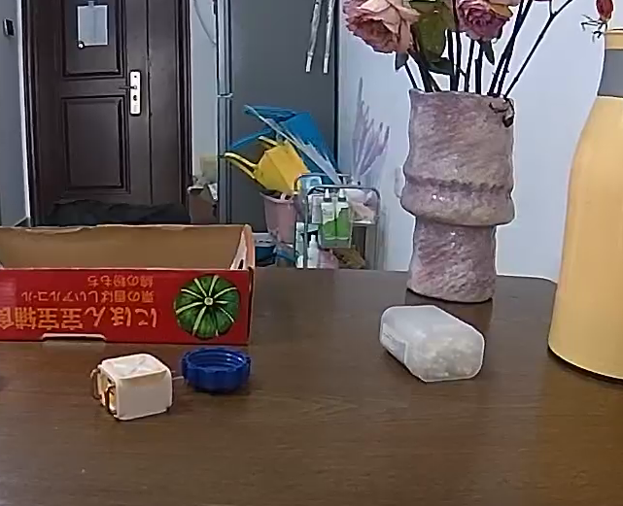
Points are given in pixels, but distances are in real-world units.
| spatial distance the point at (30, 155) to the point at (462, 224) | 462.3 cm. |
| viewer distance to the point at (228, 274) | 63.2 cm. |
| additional distance the point at (594, 201) beyond the point at (181, 504) | 23.8 cm. |
| the point at (542, 342) z distance from camera | 71.1 cm. |
| distance from the point at (228, 274) to the point at (75, 58) | 463.0 cm. |
